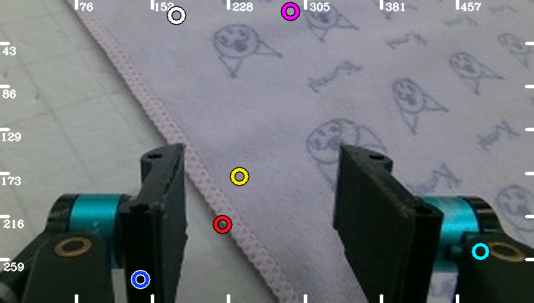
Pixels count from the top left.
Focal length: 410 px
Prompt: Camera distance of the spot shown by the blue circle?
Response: About 2.8 inches

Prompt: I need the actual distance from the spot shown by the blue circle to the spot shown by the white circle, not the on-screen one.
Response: About 5.3 inches

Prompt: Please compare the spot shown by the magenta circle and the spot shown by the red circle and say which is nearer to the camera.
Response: The spot shown by the red circle

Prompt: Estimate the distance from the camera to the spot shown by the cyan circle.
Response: About 2.7 inches

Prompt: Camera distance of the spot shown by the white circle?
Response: About 6.9 inches

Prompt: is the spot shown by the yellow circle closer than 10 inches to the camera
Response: Yes

